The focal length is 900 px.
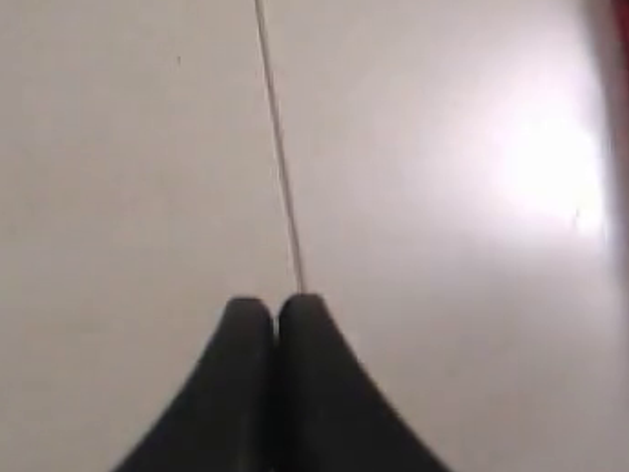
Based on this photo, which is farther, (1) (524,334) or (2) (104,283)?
(1) (524,334)

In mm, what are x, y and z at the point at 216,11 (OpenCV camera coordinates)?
(-46, -104, 409)

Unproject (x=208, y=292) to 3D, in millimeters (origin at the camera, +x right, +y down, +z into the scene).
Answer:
(-45, 24, 392)

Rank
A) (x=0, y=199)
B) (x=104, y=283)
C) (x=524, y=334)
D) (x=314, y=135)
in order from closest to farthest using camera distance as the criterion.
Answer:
(x=0, y=199)
(x=104, y=283)
(x=314, y=135)
(x=524, y=334)

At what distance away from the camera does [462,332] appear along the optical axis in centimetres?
50.8

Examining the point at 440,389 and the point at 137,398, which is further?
the point at 440,389

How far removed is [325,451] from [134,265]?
0.292m

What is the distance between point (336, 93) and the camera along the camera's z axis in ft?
1.504

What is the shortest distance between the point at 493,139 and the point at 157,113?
24.3 cm

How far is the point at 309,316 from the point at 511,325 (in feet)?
1.452

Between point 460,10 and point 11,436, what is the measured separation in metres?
0.356

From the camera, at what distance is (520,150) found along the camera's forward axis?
56.7 cm

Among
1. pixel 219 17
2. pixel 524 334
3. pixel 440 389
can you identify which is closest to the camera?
pixel 219 17

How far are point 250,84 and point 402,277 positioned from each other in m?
0.132

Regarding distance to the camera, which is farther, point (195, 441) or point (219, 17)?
point (219, 17)

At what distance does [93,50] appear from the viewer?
1.187 ft

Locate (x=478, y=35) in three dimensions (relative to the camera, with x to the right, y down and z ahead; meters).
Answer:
(0.102, -0.124, 0.551)

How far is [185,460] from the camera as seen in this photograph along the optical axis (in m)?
0.082

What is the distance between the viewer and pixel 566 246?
589mm

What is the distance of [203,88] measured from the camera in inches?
15.72

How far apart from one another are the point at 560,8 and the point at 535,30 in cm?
4.1

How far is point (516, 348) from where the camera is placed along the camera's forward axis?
54.1 cm

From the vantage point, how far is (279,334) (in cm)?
10.8
